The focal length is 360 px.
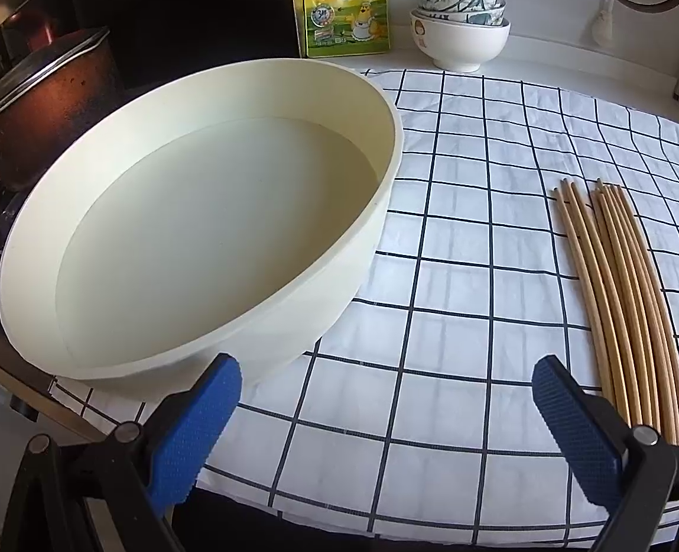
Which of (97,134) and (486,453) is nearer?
(486,453)

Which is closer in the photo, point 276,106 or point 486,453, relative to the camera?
point 486,453

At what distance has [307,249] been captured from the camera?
21.0cm

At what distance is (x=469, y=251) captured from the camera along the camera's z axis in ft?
0.74

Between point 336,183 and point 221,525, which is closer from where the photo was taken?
point 221,525

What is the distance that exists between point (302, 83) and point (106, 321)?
0.772ft

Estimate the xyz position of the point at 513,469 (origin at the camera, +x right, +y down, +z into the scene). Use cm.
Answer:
(8.0, 9.5, 14.1)

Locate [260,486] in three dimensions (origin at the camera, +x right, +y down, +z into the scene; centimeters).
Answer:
(-4.1, 10.2, 15.2)

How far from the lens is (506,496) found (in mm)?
134

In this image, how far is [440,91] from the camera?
0.35 m

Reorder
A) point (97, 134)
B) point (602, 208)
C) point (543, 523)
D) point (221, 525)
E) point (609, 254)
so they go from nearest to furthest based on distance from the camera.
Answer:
1. point (543, 523)
2. point (221, 525)
3. point (609, 254)
4. point (602, 208)
5. point (97, 134)

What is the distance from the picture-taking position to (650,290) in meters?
0.18

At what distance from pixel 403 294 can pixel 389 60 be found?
1.301 ft

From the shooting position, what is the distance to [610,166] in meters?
0.27

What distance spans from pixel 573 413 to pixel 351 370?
126 mm

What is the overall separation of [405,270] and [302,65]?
0.615ft

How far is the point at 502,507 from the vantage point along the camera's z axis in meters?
0.13

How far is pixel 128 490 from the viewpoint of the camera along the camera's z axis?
0.05 metres

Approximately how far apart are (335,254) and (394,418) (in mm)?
91

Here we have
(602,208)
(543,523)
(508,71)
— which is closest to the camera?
(543,523)

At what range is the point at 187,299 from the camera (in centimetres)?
20.0

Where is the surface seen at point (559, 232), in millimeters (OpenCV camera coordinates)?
(159, -31, 226)

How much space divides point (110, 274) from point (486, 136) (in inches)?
13.34
